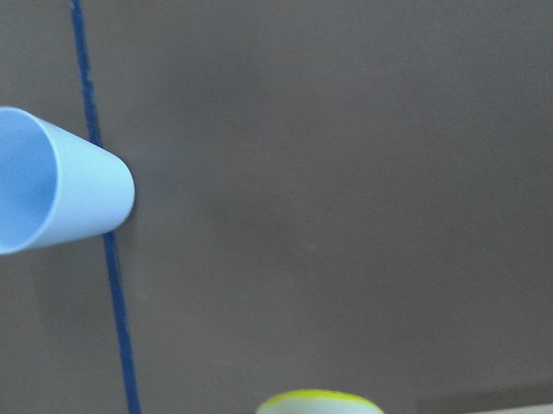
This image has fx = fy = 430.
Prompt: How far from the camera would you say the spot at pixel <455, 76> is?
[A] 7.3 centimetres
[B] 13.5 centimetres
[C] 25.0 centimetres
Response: C

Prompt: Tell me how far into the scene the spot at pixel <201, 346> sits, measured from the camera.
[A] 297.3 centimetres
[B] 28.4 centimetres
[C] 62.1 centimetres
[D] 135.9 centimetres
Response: B

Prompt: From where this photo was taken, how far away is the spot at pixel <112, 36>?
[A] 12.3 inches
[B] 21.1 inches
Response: A

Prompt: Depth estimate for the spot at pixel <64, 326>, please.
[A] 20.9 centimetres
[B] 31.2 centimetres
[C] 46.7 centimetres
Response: B

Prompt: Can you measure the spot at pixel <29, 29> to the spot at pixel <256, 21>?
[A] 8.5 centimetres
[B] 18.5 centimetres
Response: B

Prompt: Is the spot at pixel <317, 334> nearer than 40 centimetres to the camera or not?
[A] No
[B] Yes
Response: B

